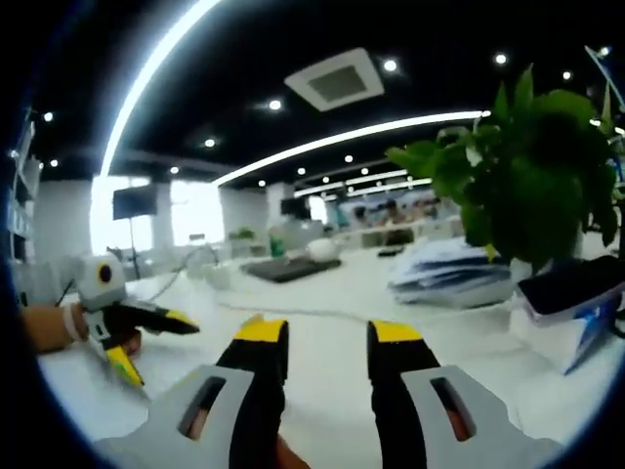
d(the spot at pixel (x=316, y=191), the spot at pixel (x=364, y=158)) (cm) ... 155
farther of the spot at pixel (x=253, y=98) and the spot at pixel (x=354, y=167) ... spot at pixel (x=354, y=167)
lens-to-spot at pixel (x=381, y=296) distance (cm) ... 34
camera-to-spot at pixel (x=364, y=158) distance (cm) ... 522
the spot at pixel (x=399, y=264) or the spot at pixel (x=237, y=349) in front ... spot at pixel (x=237, y=349)
